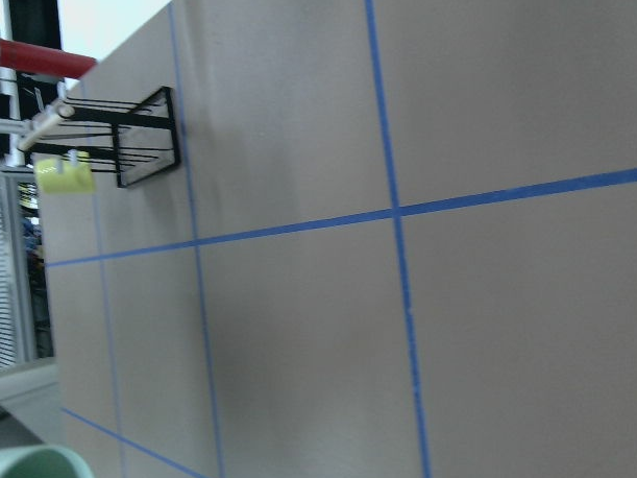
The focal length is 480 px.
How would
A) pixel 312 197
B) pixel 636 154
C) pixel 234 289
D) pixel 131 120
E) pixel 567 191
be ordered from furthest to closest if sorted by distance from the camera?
pixel 131 120 > pixel 234 289 > pixel 312 197 > pixel 567 191 > pixel 636 154

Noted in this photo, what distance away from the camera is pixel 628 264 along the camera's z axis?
14.20 inches

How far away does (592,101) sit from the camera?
1.212 ft

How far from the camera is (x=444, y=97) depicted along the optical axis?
0.457 metres

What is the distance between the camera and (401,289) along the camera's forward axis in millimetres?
506

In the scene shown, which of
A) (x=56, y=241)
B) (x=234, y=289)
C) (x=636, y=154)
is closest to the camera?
(x=636, y=154)

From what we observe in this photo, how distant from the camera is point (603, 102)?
1.196 feet

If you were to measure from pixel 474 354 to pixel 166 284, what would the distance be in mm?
594

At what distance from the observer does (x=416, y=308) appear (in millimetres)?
494

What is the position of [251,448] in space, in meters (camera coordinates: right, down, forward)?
(-0.099, 0.312, 0.717)

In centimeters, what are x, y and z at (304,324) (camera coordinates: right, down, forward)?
(-1.7, 10.9, 61.6)

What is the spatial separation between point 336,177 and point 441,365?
0.776 feet

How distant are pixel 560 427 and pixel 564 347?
0.069 meters

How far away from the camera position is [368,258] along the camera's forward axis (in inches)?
21.07

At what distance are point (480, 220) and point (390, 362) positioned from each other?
0.186 meters

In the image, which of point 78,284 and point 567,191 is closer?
point 567,191

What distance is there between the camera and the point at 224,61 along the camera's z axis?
698 millimetres

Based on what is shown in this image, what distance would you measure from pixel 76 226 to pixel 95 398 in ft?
1.365

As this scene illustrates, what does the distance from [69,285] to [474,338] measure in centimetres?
110.8

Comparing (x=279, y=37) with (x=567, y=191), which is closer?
(x=567, y=191)

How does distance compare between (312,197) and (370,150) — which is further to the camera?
(312,197)

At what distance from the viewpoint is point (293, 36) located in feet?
1.946

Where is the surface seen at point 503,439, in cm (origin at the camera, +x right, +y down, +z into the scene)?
(16.8, 18.3, 43.9)
